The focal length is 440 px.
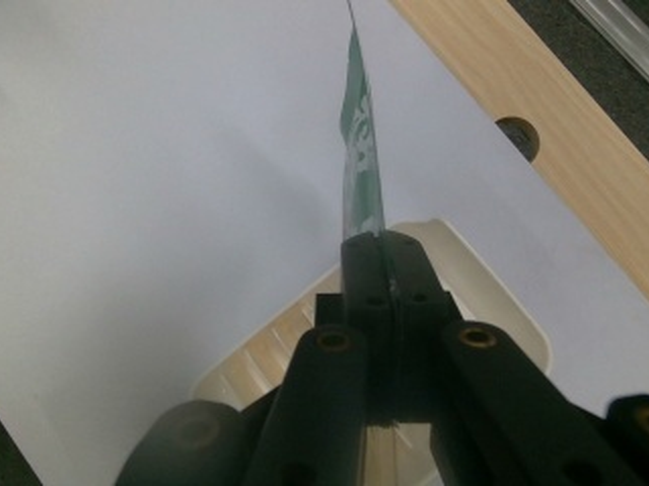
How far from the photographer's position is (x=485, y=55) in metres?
0.41

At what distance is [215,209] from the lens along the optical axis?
15.43 inches

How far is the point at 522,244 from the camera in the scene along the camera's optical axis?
1.207 feet

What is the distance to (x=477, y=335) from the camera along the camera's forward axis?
0.246 feet

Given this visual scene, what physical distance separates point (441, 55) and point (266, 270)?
25.6cm

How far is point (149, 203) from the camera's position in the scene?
1.306 ft

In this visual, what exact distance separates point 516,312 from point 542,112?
0.21m

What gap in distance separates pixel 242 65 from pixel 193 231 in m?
0.16

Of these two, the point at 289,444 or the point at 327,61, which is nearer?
the point at 289,444

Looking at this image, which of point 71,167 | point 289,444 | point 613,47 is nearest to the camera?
point 289,444

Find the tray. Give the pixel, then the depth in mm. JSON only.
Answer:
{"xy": [457, 274], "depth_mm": 320}

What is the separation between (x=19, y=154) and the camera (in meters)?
0.41

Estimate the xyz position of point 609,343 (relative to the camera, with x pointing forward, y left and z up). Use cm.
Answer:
(35.6, -23.6, -8.3)

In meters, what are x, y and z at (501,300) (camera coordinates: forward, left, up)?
(0.301, -0.123, -0.040)

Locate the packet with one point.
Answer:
(362, 152)

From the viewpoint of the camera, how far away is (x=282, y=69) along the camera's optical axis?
39.7 centimetres

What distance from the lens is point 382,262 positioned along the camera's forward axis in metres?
0.11

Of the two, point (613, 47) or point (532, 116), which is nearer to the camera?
point (532, 116)

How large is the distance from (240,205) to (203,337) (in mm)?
119
